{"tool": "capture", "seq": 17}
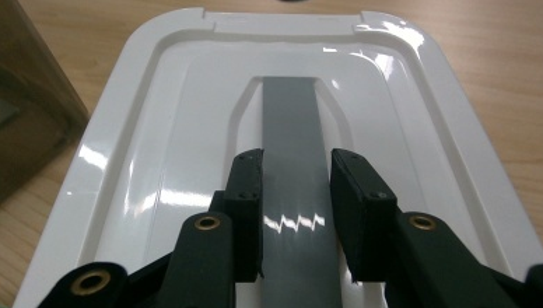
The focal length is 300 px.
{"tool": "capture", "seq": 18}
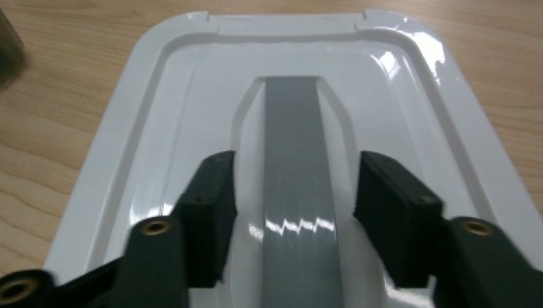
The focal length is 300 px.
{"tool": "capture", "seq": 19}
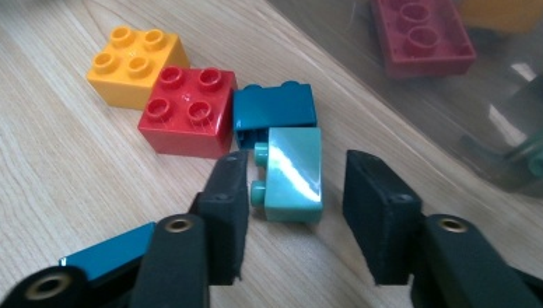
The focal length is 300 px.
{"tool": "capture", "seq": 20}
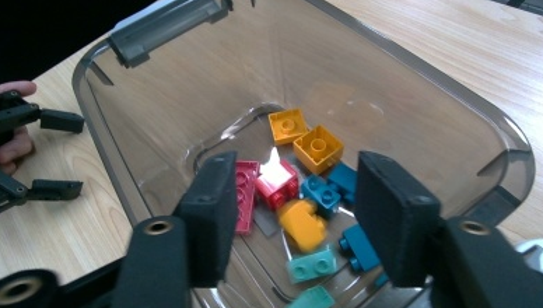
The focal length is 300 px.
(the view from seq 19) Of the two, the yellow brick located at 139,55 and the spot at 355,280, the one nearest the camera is the spot at 355,280.
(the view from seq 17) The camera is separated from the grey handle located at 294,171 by 109 millimetres.
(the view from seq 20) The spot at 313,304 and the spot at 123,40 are 234 millimetres apart.
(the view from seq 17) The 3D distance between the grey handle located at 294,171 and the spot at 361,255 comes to 41 millimetres.
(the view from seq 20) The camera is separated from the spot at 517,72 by 307 millimetres.
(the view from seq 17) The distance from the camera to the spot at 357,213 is 76 millimetres.
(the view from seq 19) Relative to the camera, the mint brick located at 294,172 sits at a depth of 90 millimetres.
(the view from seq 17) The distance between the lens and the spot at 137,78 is 147 millimetres.
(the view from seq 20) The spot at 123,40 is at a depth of 220 millimetres.
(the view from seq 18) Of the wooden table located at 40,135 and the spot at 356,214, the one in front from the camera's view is the spot at 356,214.
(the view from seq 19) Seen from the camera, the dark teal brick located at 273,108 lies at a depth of 117 millimetres.
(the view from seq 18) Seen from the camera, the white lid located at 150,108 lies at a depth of 149 millimetres.
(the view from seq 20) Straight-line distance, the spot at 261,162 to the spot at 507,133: 196 millimetres.
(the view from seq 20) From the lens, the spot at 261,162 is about 291 millimetres away.
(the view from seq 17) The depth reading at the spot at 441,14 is 267 millimetres.
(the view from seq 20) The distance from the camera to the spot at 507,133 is 132 millimetres.
